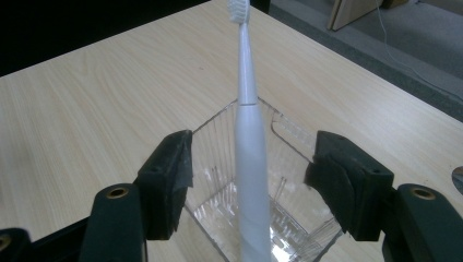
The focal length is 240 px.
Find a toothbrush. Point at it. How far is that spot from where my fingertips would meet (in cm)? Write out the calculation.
Where the fingertips would meet: at (249, 144), depth ≈ 11.2 cm
Toothbrush: at (249, 134), depth ≈ 16.9 cm
Ahead = object depth - fingertip depth = 16.9 - 11.2 = 5.7 cm
Right of the fingertips ≈ 0.4 cm
Down from the fingertips ≈ -0.4 cm
Total distance = sqrt(ahead^2 + right^2 + down^2) = sqrt(5.7^2 + 0.4^2 + (-0.4)^2) = 5.7 cm
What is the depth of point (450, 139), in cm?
29.6
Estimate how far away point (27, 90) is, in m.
0.36
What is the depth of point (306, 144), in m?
0.17
